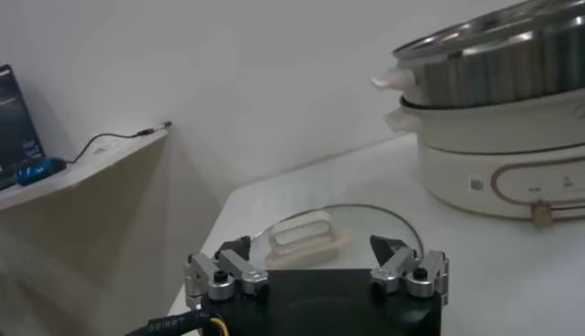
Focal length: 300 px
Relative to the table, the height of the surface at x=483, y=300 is 0.0cm.
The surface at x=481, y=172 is 7.0cm above the table.
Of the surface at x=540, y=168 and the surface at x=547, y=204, the surface at x=547, y=204 is lower.
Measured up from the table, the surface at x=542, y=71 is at 17.1cm.
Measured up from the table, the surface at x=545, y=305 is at 0.0cm.
